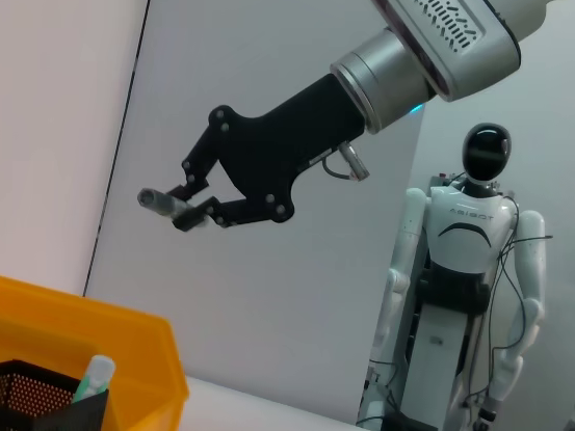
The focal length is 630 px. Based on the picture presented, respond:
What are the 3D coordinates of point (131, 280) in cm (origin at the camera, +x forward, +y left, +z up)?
(87.0, 21.5, -9.0)

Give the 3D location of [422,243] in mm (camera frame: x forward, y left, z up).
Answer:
(2522, -533, -111)

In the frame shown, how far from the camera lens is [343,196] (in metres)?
0.828

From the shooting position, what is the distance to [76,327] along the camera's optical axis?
0.573 meters

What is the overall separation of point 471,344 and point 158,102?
201.5cm

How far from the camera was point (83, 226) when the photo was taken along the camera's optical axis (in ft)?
2.766

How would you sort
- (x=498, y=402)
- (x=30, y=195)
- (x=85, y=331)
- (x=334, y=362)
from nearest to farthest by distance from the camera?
(x=85, y=331), (x=30, y=195), (x=334, y=362), (x=498, y=402)

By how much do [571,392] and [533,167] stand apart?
93.0cm

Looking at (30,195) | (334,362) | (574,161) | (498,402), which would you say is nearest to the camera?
(30,195)

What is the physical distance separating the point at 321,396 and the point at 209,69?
1.511 feet

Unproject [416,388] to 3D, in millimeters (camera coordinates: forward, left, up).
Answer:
(2550, -512, -692)

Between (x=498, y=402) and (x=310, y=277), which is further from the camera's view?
(x=498, y=402)

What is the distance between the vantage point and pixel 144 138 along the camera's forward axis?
87.3 cm

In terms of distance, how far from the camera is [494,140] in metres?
2.209

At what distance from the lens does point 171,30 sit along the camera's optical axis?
0.871 meters

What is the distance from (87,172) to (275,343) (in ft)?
1.090

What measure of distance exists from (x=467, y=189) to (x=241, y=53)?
65.10 inches

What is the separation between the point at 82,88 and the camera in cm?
77.6

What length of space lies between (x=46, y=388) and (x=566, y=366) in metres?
2.639

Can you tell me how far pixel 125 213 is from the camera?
0.875 metres

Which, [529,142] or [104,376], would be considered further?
[529,142]

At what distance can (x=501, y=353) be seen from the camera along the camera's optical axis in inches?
89.88

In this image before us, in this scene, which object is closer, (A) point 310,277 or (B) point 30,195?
(B) point 30,195
